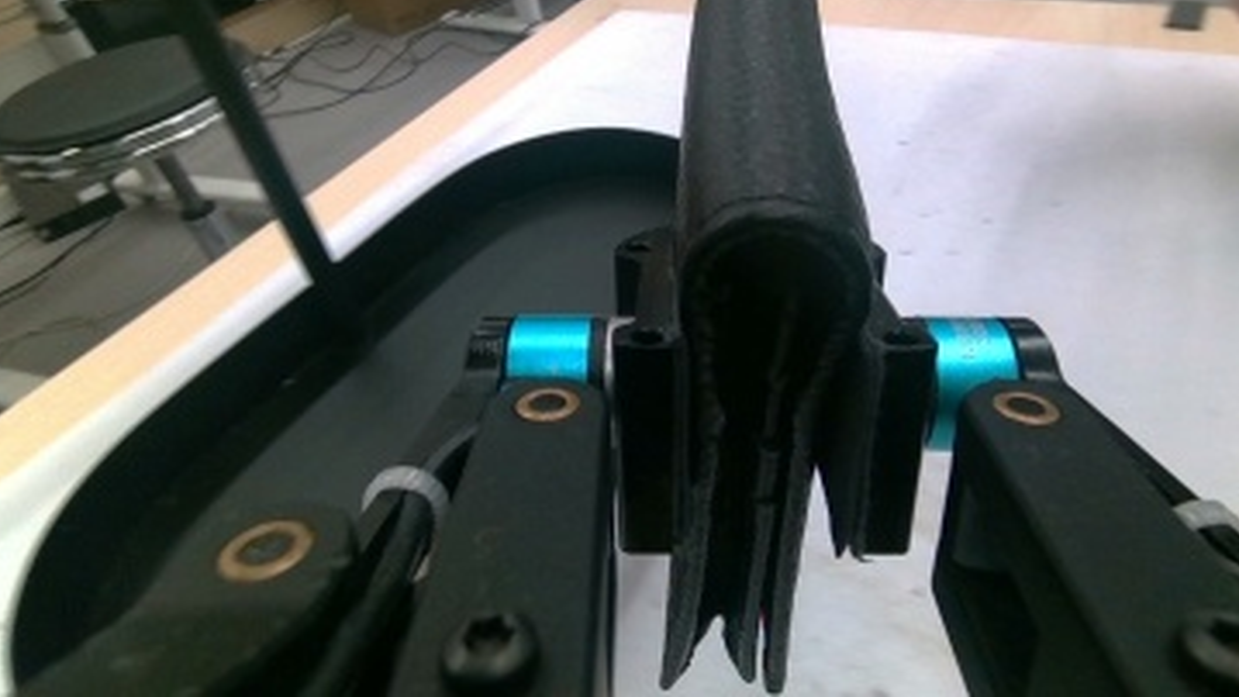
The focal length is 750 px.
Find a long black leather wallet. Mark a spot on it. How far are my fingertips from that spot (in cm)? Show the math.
Where the fingertips would meet: pixel (740, 332), depth ≈ 11.4 cm
Long black leather wallet: pixel (767, 163), depth ≈ 8.4 cm
Ahead = object depth − fingertip depth = 8.4 − 11.4 = -3.0 cm
Right of the fingertips ≈ 0.1 cm
Down from the fingertips ≈ -2.1 cm
Total distance = √(ahead² + right² + down²) = √((-3.0)² + 0.1² + (-2.1)²) = 3.7 cm
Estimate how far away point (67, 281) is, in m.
1.535
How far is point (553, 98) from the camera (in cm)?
47.4
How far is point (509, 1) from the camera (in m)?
2.383
